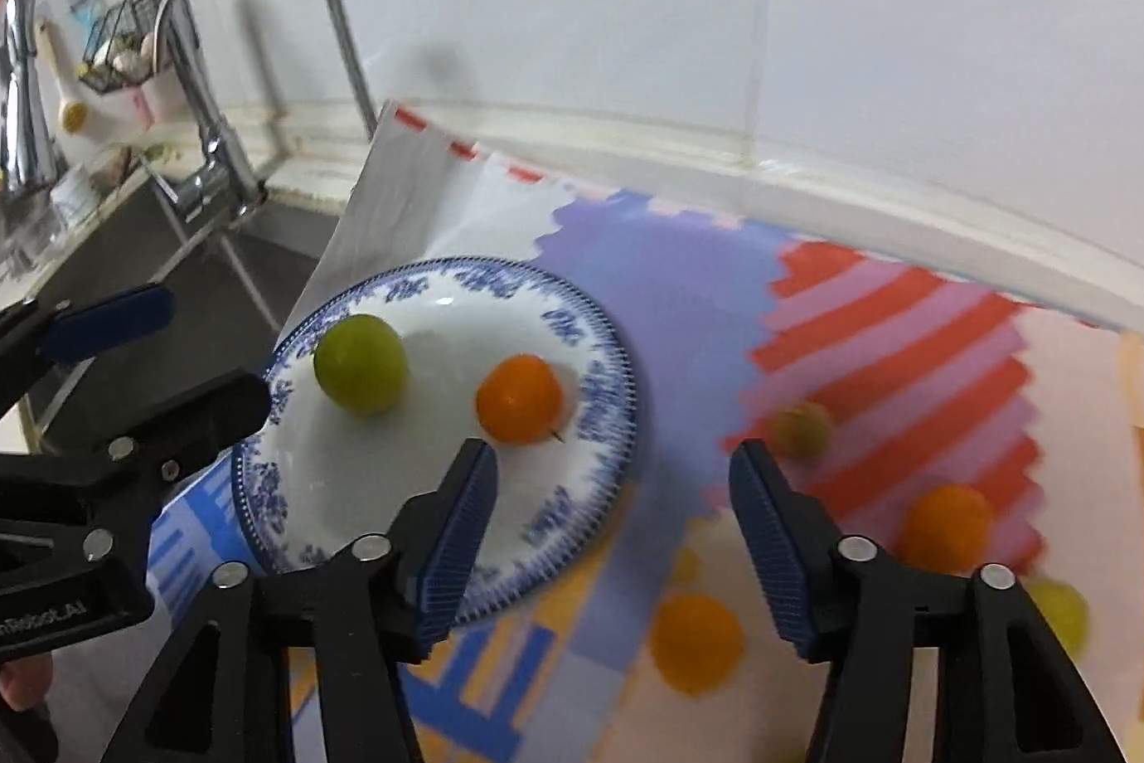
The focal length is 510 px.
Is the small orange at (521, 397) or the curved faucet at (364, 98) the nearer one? The small orange.
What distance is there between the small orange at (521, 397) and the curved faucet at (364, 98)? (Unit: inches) About 8.5 inches.
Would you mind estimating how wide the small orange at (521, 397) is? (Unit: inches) About 1.6 inches.
